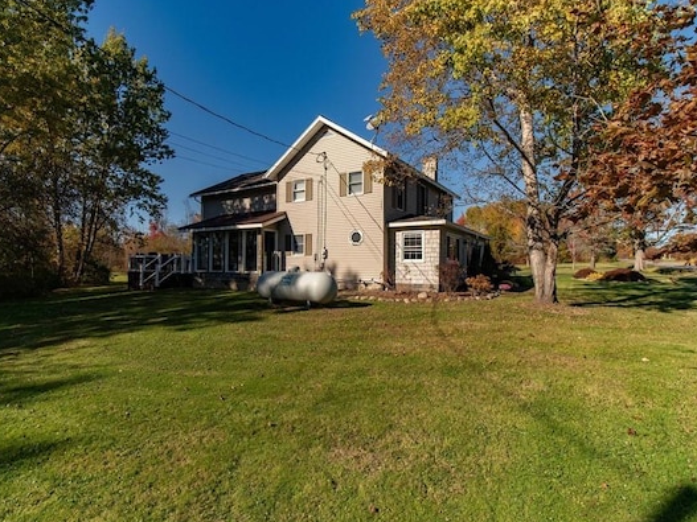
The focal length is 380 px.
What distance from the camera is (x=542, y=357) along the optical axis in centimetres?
660

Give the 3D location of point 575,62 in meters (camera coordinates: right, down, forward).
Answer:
(5.24, -4.59, 9.41)

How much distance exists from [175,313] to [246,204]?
11.9m

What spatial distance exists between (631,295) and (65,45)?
2773 cm

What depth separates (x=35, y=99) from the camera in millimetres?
16300

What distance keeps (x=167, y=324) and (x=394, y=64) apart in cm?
1114

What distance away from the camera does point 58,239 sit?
1906cm

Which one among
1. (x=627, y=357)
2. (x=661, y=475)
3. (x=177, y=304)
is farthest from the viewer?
(x=177, y=304)

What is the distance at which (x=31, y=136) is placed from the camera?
1744 cm

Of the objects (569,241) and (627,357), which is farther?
(569,241)

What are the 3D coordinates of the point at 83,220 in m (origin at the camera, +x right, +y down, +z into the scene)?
(-16.15, -2.48, 22.10)

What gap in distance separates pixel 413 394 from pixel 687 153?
3533 millimetres

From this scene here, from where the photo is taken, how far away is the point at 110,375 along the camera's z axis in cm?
536

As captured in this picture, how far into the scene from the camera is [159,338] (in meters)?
7.75

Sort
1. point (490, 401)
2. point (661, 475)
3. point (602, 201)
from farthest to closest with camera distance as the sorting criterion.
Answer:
point (490, 401), point (602, 201), point (661, 475)

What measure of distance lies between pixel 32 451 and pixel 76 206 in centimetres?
2036

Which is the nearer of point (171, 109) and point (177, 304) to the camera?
point (177, 304)

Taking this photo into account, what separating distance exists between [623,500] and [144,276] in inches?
781

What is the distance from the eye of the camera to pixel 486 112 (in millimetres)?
11219

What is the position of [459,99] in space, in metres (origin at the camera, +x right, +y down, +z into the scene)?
(3.16, -4.66, 11.45)

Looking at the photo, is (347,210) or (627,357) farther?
(347,210)

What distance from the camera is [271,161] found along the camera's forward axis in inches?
870

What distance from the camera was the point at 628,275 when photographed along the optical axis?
82.2ft
